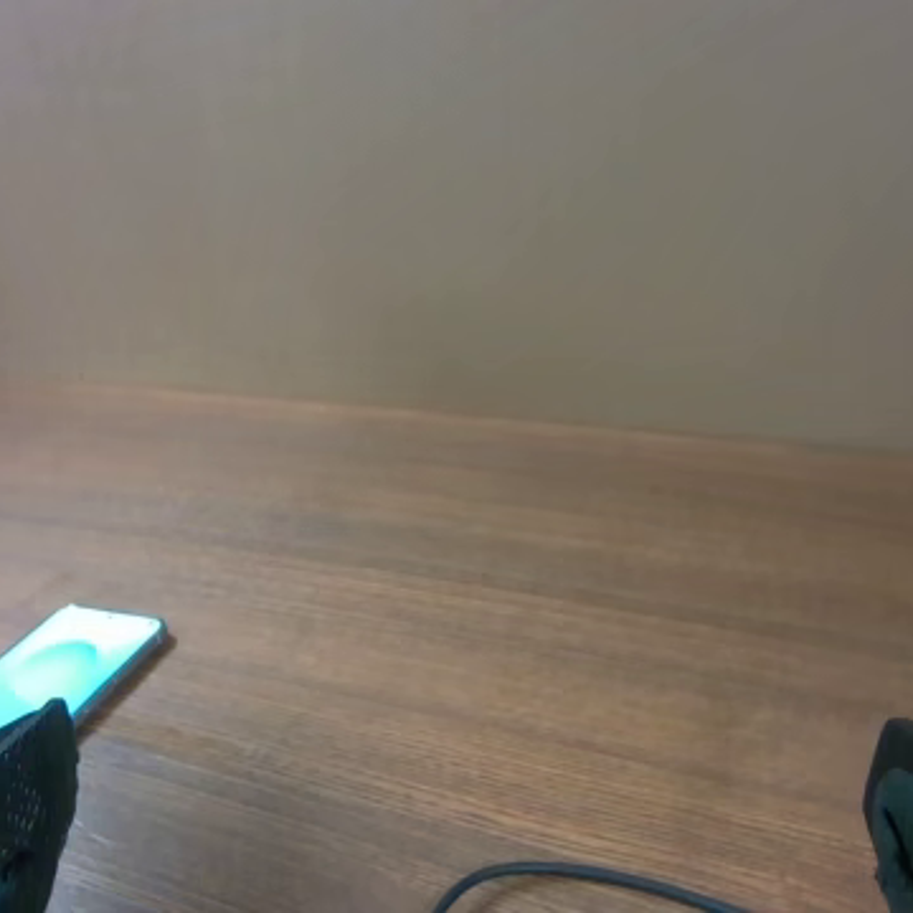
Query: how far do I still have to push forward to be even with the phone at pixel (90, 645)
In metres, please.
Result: 0.256
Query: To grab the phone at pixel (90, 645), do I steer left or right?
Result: left
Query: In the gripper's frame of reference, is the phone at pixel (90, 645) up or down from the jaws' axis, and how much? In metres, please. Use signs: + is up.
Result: -0.183
